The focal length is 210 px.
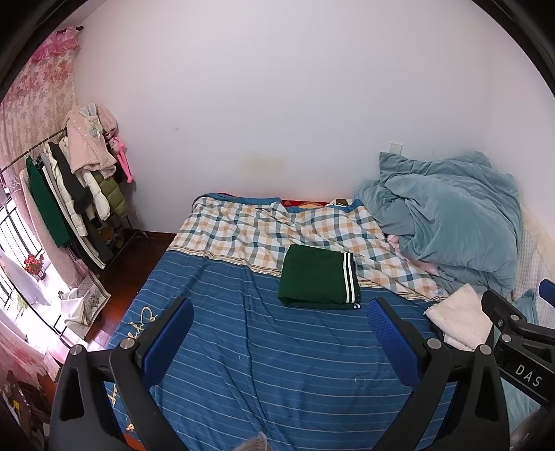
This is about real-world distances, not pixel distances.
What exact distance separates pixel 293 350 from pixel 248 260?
18.42 inches

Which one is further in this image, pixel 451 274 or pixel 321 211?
pixel 321 211

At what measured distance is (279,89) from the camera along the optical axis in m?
0.95

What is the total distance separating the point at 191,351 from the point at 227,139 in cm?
113.1

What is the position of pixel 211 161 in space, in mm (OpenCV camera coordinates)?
(-445, -476, 1274)

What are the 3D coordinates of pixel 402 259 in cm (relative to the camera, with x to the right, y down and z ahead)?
(58.2, 11.4, 88.8)

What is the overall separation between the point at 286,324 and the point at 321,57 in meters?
1.25

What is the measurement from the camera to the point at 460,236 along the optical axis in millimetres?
643

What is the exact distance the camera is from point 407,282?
806mm

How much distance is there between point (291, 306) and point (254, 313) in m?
0.14

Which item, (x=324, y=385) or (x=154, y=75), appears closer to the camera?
(x=324, y=385)

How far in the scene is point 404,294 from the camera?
763 mm

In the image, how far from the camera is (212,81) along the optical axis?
36.97 inches

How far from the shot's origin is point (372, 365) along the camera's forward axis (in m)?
0.56

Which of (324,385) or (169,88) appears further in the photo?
(169,88)

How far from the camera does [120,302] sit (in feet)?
3.90

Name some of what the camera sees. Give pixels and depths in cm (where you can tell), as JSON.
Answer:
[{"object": "checked sheet", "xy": [264, 229], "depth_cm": 112.8}, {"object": "folded green garment", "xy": [317, 281], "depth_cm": 76.6}, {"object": "bed", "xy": [278, 364], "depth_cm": 59.4}, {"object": "clothes rack", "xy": [66, 194]}]

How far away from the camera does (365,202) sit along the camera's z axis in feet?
3.57
